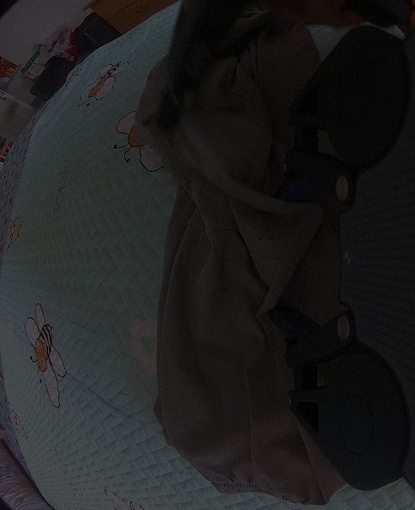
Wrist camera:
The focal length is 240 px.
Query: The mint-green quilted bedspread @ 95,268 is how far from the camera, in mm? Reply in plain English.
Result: Estimated at 255 millimetres.
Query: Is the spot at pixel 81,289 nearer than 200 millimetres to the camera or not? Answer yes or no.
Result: no
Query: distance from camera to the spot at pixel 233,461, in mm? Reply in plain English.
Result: It's 118 millimetres away.
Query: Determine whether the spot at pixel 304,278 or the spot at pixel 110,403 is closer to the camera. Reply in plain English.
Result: The closer one is the spot at pixel 304,278.
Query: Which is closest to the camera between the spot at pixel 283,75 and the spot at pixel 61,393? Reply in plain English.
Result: The spot at pixel 283,75 is closest.
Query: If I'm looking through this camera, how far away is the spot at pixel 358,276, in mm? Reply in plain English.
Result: Maybe 56 millimetres.
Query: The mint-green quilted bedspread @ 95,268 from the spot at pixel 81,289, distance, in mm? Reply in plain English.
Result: About 40 millimetres.
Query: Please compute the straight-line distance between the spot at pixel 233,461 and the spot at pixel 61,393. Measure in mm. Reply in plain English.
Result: Best guess: 302 millimetres.
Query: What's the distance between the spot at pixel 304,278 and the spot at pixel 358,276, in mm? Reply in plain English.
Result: Around 92 millimetres, point to point.
